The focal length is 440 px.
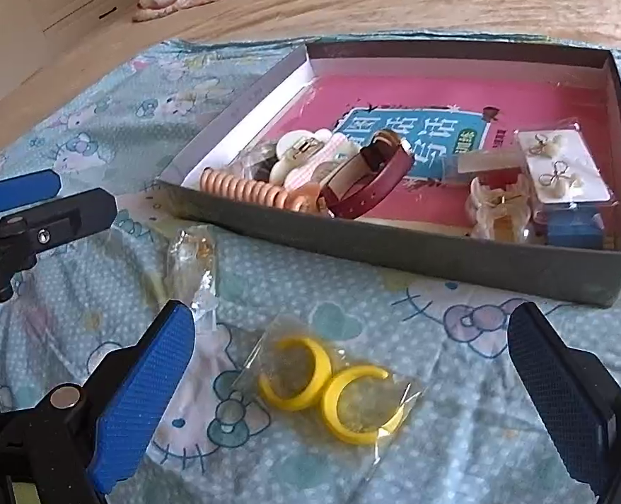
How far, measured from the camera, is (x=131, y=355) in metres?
0.094

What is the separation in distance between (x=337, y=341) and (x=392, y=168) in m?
0.107

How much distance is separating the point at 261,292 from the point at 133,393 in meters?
0.167

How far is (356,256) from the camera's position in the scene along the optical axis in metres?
0.244

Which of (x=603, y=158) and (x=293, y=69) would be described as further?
(x=293, y=69)

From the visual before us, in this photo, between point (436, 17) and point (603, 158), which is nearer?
point (603, 158)

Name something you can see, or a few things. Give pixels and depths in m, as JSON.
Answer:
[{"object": "shallow grey box", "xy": [404, 254], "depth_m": 0.221}]

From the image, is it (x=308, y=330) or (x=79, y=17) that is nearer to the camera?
(x=308, y=330)

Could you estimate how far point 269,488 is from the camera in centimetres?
17.9

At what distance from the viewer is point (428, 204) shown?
0.261 meters

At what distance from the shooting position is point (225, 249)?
27.7 centimetres

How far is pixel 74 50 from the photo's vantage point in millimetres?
1050

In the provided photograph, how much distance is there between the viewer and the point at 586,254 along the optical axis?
0.532 feet

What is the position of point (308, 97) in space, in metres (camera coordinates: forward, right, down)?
(0.401, -0.004, -0.148)

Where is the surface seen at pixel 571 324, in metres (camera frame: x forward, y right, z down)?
(0.180, 0.123, 0.039)

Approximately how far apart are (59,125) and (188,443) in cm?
55.9

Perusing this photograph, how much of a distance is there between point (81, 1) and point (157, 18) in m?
1.356

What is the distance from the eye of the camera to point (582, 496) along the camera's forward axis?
13.3 cm
